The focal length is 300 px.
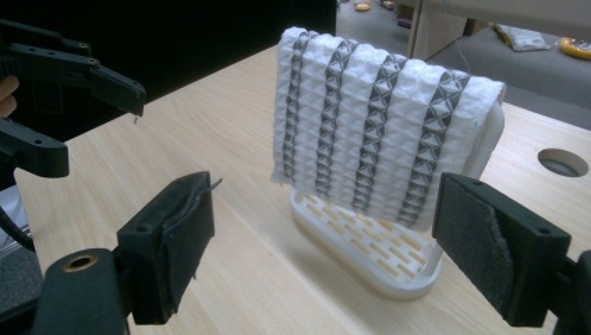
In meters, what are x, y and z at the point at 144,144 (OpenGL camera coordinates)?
(-0.227, 0.034, -0.455)

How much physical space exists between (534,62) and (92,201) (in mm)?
2135

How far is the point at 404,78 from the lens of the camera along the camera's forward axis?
6.36 inches

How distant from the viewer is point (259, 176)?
38.7 cm

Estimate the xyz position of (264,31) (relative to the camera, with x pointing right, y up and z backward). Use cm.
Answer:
(-14.0, 61.9, -137.6)

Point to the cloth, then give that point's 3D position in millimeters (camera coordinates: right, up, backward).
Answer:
(377, 131), at (50, 22, -186)

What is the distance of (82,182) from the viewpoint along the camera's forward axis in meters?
0.409

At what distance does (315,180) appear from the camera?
0.815 ft

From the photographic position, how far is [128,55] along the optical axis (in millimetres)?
970

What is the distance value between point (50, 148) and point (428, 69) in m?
0.201

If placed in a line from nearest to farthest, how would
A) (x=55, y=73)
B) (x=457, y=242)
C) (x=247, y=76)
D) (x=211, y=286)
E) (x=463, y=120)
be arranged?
(x=457, y=242) < (x=463, y=120) < (x=55, y=73) < (x=211, y=286) < (x=247, y=76)

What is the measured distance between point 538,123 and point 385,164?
35.5 centimetres

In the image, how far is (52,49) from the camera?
21.8 cm

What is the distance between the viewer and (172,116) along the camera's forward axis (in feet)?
1.642

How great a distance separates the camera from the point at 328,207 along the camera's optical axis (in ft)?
1.078

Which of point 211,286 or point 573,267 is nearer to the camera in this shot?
point 573,267

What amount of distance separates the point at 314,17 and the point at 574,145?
1.282m

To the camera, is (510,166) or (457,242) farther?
(510,166)
